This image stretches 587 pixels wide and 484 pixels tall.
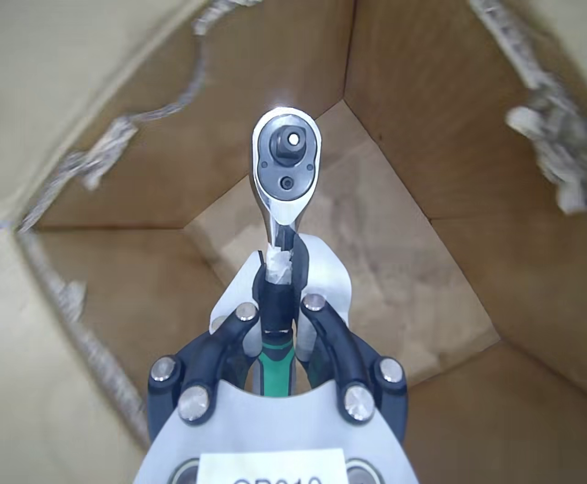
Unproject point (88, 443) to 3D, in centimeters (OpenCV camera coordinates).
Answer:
(-10.5, 10.7, 10.6)

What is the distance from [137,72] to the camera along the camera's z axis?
8.6cm

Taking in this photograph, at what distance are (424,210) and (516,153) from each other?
123mm

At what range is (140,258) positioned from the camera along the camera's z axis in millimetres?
176

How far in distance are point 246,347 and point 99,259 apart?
0.13 meters

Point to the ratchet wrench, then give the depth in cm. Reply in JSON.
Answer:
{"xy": [285, 156], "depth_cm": 9.7}

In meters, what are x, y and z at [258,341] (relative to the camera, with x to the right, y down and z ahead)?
(-0.011, 0.039, 0.086)

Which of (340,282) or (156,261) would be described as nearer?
(340,282)

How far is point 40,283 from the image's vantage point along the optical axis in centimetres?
11.1

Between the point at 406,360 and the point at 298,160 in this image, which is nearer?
the point at 298,160

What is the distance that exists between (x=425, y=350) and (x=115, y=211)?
0.990 ft

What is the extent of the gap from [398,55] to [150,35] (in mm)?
119

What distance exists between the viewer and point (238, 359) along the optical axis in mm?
80

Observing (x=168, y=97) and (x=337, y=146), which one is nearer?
(x=168, y=97)

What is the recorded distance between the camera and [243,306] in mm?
85

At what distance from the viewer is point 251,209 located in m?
0.24

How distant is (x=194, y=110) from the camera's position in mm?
116

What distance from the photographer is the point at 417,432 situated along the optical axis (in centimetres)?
18.6
